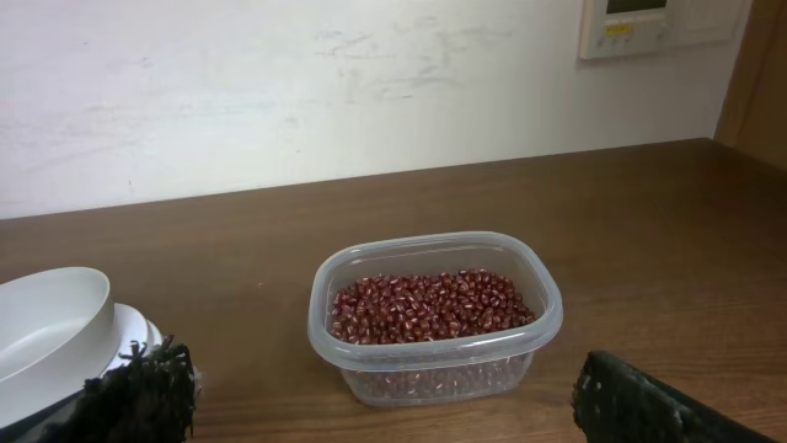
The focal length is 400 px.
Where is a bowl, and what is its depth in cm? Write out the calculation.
Pixel: (408, 374)
Edge pixels: (308, 334), (560, 304)
Size in pixels = sqrt((560 - 308)^2 + (334 - 304)^2) = 254 px
True size ≈ 15.4 cm
Distance from the camera = focal length * true size / size in pixels = 400 * 15.4 / 254 = 24.3 cm
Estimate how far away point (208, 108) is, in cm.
55.9
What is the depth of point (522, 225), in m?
0.46
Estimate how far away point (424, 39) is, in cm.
53.1
